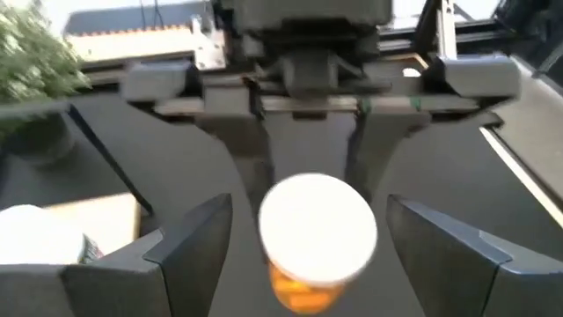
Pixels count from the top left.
<question>For a two-finger grasp, how wide is the white cap at (315, 217)? In centimeters, please.</question>
<answer>4.4</answer>
<question>What distance is the white cap at (315, 217) from the camera at? In centimeters, please.</question>
<answer>11.1</answer>
